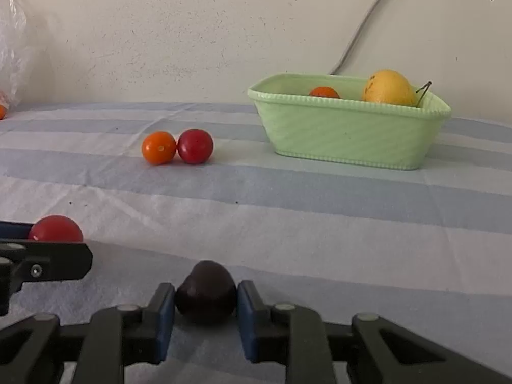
1. In a nearest-first ordering of the dark purple fruit at (207, 294) and the orange tomato at (159, 147) by distance from the camera, would placing the orange tomato at (159, 147) first be wrong or correct?
wrong
2. A laser rangefinder at the camera fires one pulse that strikes both the dark purple fruit at (207, 294) and the red tomato at (196, 145). Does the reflection off the dark purple fruit at (207, 294) come back later?
no
3. If an object at the centre and the orange tomato at (159, 147) were listed from right to left, would the orange tomato at (159, 147) be listed before or after the centre object?
after
4. Measuring distance in pixels from the image's bottom edge, which of the dark purple fruit at (207, 294) or the red tomato at (196, 145) is farther?
the red tomato
